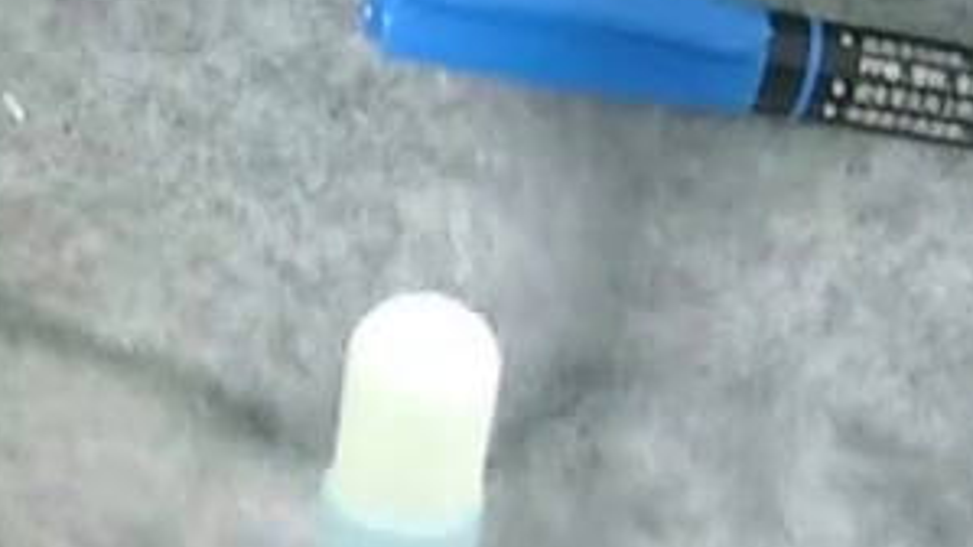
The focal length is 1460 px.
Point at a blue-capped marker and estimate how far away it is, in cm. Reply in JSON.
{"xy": [564, 27], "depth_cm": 15.3}
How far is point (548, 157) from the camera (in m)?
0.166
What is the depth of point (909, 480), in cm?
18.7
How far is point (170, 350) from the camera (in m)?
0.178
